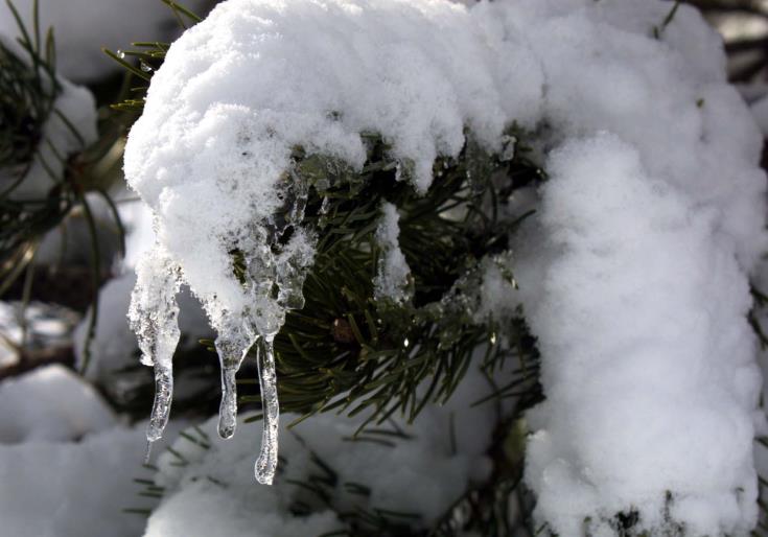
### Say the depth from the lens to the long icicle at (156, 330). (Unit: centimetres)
Around 36.1 cm.

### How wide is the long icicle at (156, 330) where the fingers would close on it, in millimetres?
Something like 14 mm.

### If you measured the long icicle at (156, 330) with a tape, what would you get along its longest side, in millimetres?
I'd say 66 mm.

